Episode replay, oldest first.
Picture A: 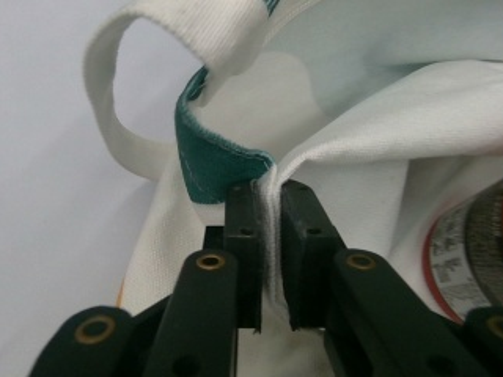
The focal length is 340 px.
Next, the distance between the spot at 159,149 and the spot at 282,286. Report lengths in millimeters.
around 105 millimetres
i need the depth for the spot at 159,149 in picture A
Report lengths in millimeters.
around 167 millimetres
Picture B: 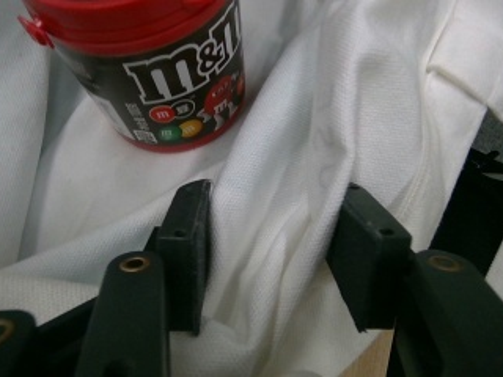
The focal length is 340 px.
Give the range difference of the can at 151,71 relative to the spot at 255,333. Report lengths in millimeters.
around 21 millimetres
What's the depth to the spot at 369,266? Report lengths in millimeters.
around 71 millimetres
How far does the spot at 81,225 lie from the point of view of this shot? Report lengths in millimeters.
around 130 millimetres
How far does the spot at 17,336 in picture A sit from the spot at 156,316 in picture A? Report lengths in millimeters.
around 131 millimetres
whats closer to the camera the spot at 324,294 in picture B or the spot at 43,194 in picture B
the spot at 324,294 in picture B
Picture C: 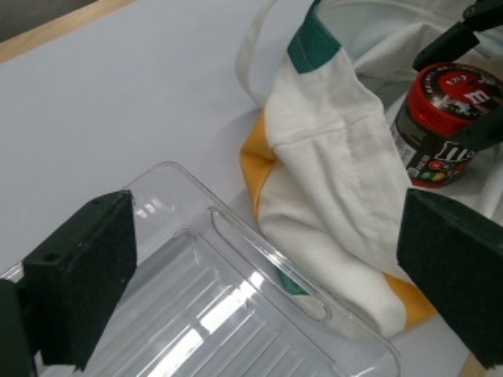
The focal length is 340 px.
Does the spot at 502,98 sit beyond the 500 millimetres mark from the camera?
no
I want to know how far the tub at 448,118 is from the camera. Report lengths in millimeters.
around 229 millimetres
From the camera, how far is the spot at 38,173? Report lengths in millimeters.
around 280 millimetres
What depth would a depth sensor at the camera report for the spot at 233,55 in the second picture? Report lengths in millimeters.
around 118 millimetres
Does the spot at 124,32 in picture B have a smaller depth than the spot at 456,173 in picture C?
yes
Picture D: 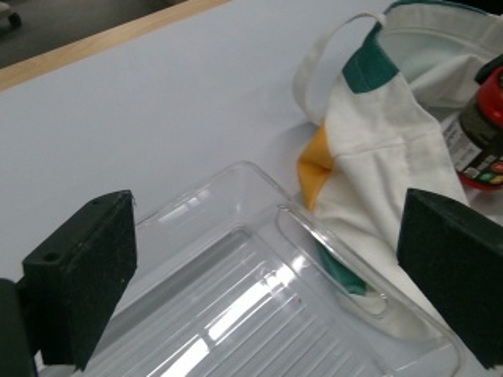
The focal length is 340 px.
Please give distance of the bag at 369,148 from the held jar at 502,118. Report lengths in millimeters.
around 93 millimetres
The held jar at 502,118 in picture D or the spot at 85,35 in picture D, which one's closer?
the held jar at 502,118 in picture D
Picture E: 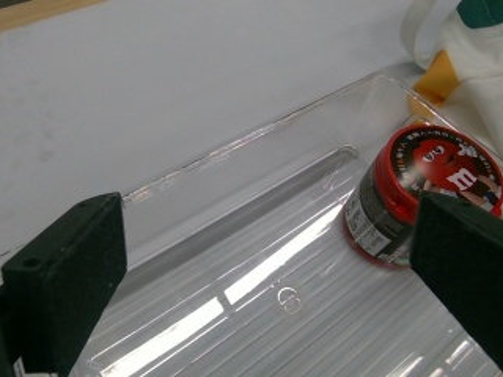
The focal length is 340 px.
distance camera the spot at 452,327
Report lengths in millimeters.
around 221 millimetres
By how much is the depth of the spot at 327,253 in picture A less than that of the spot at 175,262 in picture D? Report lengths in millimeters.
177 millimetres
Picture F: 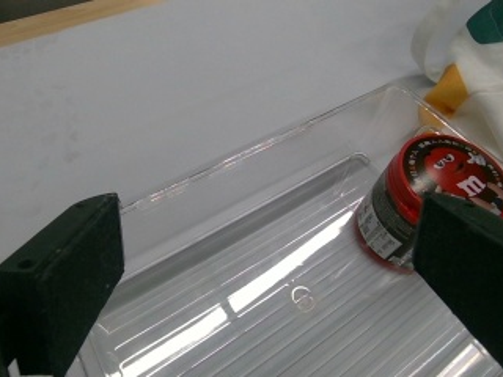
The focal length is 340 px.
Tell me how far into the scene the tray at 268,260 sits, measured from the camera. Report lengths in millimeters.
around 243 millimetres
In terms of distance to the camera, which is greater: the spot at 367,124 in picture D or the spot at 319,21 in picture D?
the spot at 319,21 in picture D
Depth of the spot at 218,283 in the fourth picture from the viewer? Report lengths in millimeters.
around 247 millimetres
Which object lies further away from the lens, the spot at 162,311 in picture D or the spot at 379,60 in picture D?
the spot at 379,60 in picture D
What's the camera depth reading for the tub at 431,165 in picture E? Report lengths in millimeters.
around 187 millimetres
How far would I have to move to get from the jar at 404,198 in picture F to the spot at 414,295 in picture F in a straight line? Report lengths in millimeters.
around 84 millimetres
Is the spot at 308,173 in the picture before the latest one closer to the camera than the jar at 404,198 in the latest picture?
no
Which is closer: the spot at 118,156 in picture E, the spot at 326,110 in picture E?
the spot at 118,156 in picture E
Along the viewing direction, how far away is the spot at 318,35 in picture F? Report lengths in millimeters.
around 403 millimetres
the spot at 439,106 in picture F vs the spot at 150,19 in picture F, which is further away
the spot at 150,19 in picture F
